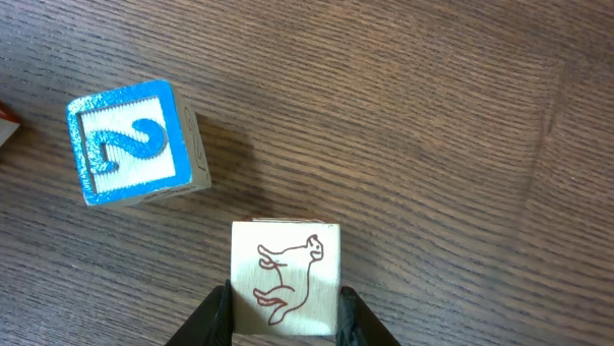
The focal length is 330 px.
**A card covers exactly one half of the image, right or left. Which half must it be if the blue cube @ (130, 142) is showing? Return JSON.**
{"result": "right"}

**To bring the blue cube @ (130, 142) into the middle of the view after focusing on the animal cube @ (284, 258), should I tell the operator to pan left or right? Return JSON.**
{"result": "left"}

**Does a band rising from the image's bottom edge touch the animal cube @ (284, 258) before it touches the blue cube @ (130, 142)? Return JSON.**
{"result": "yes"}

